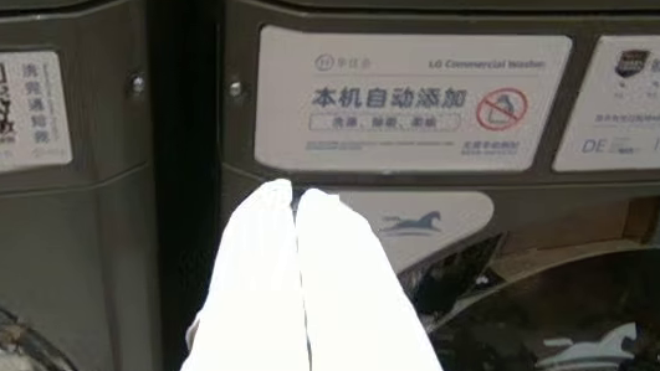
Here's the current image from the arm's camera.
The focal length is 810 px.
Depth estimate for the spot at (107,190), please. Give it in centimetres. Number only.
57.0
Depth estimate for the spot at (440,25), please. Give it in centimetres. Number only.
51.5
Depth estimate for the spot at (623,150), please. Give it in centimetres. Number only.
60.2
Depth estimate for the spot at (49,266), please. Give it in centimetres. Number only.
59.6
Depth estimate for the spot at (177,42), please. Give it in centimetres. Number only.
55.8
